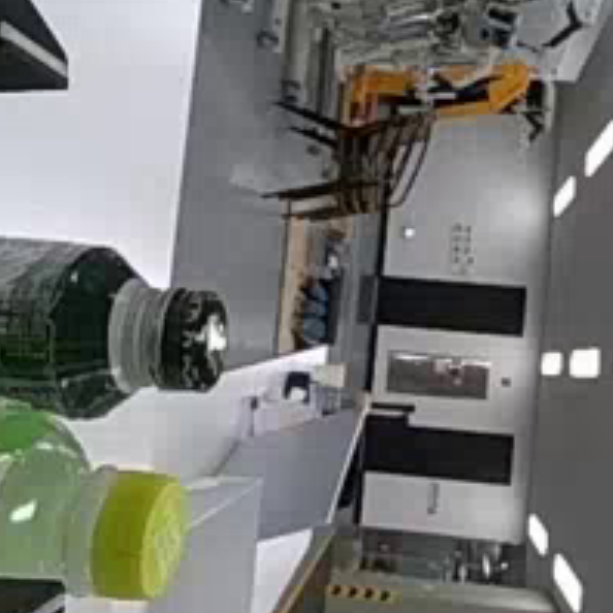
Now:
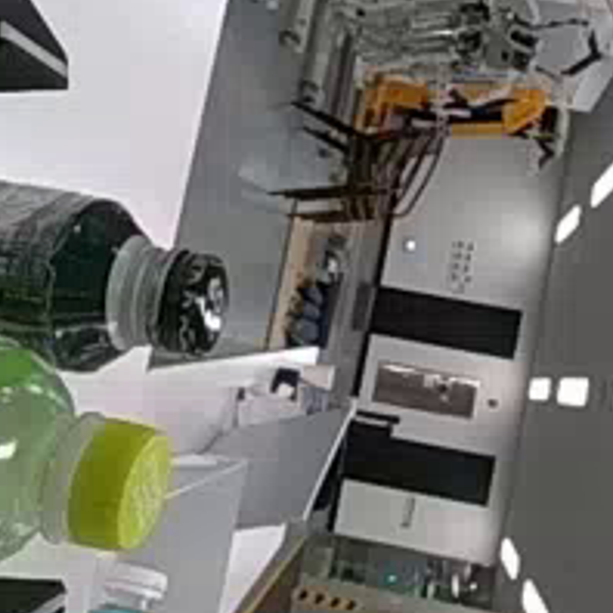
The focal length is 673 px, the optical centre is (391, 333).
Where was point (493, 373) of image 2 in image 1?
[504, 352]
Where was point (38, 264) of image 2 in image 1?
[37, 320]
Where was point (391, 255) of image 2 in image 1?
[390, 244]
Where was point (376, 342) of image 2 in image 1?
[383, 333]
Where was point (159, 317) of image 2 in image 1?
[162, 357]
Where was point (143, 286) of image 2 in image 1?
[143, 329]
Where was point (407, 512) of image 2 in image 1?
[431, 498]
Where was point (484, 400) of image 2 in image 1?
[497, 380]
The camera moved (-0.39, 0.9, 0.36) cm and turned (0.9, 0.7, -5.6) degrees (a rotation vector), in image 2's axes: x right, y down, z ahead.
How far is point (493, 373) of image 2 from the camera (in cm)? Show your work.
Match in image 1: (504, 352)
Lens distortion: small
With the camera's turn undone = (504, 352) rotated by (-0.9, -0.7, 5.6) degrees = (493, 373)
Parallax in x = 493 - 493 = 0 px, too small to triangulate
Depth by eye: about 763.2 cm
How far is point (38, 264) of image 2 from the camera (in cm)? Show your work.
Match in image 1: (37, 320)
Lens distortion: small
With the camera's turn undone = (37, 320) rotated by (-0.9, -0.7, 5.6) degrees = (29, 295)
Parallax in y = 295 - 264 = 31 px
Pixels from centre = 295 - 333 = -38 px
Depth = (focal length * move down - pixels from centre * move ahead) / parallax = (673 * 0.9 - (-38) * 0.36) / 31 = (605.7 - (-13.68)) / 31 = 619.38 / 31 = 20.0 cm
